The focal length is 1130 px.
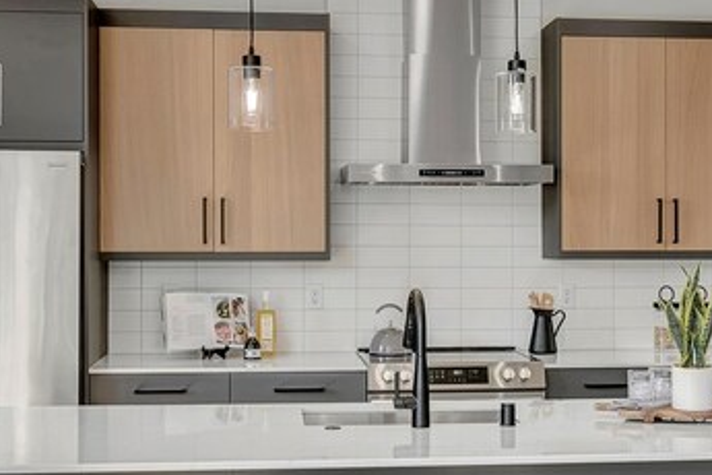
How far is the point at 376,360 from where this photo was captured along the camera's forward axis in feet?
15.6

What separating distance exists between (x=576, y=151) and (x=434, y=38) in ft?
2.66

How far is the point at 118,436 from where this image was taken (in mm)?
2920

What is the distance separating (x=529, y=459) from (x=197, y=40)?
2.92 m

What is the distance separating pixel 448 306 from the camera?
526 centimetres

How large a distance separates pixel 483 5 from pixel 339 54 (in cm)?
71

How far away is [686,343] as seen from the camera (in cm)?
311

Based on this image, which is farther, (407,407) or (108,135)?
(108,135)

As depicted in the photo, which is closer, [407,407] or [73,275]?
[407,407]

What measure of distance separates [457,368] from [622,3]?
1992 millimetres

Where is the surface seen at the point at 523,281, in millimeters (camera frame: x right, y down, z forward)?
(786, 208, 5284)

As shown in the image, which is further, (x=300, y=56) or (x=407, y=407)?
(x=300, y=56)

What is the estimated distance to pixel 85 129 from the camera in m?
4.71

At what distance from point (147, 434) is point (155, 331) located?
2249 millimetres

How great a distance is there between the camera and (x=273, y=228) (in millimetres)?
4942

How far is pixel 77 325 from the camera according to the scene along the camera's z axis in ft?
15.1

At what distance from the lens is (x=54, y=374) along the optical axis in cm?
457

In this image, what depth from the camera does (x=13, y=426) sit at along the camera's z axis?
3137 mm

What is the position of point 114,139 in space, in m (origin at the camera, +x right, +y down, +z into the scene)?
(-1.02, -0.41, 4.89)

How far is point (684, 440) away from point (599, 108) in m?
2.53

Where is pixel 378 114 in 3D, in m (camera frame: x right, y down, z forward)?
(0.11, -0.56, 5.23)
